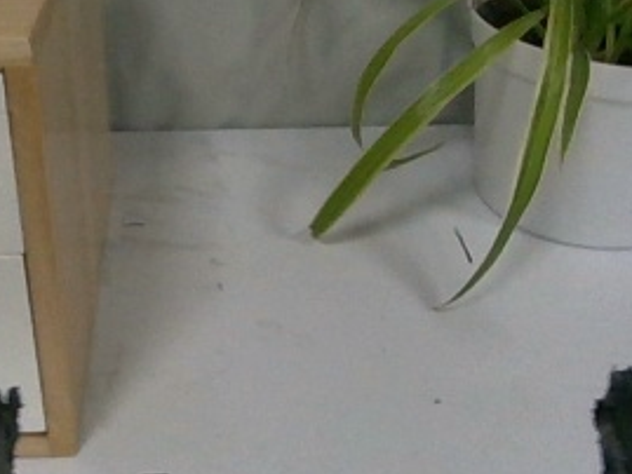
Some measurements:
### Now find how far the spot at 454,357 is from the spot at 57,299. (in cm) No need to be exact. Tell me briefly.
Approximately 23 centimeters.

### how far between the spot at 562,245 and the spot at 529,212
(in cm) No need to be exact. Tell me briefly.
roughly 3 centimeters

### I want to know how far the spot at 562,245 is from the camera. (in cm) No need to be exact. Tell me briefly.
61 centimeters, roughly.

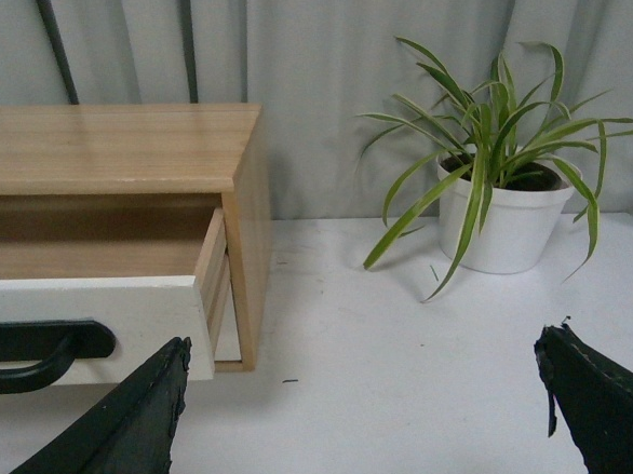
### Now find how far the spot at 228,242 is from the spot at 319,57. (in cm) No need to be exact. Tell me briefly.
Approximately 34 centimeters.

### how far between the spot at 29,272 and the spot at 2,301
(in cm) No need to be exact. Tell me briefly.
roughly 14 centimeters

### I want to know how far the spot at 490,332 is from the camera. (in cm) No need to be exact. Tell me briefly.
48 centimeters, roughly.

